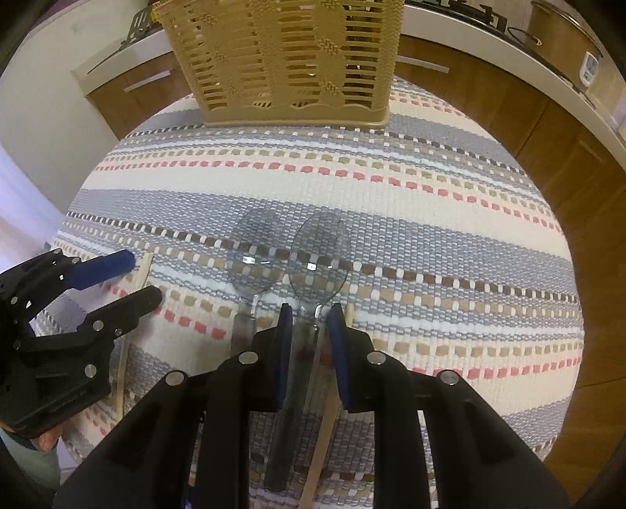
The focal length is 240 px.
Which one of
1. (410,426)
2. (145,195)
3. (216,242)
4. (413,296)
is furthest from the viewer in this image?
(145,195)

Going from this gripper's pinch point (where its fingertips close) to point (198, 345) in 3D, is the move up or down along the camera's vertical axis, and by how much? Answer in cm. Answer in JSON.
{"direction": "down", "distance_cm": 1.9}

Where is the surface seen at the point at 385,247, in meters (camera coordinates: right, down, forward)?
(0.046, -0.005, 0.145)

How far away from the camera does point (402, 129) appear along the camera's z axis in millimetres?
188

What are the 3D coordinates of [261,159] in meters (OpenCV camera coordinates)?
(-0.040, -0.078, 0.181)

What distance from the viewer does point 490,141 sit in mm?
183

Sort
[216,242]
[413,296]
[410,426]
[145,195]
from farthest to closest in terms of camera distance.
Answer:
[145,195] → [216,242] → [413,296] → [410,426]

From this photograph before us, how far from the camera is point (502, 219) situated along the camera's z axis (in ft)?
0.482

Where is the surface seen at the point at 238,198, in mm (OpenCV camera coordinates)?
(-53, -42, 167)

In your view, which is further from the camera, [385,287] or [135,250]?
[135,250]

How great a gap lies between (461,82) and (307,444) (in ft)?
1.594

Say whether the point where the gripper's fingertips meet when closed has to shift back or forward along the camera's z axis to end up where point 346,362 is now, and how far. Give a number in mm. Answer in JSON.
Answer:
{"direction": "back", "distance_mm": 48}

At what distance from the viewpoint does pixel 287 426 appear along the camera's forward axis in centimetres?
10.7

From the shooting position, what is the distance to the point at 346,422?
107 mm

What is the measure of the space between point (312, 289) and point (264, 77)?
6.60 inches

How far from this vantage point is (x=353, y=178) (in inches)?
6.58

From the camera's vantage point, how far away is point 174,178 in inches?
7.20

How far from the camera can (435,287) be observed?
0.436 ft

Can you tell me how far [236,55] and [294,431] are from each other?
0.844 ft

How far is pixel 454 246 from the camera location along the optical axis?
142 millimetres

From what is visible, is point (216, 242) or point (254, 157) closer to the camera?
point (216, 242)

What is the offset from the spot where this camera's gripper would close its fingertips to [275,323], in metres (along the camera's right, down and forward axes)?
(-0.022, 0.002, 0.002)

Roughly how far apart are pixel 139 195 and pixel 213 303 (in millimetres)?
140

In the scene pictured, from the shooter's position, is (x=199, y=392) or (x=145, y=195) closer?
(x=199, y=392)

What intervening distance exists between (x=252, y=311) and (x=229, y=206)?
79 mm

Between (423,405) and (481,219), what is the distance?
5.73 inches

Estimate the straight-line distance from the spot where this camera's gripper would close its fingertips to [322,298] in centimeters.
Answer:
1.4
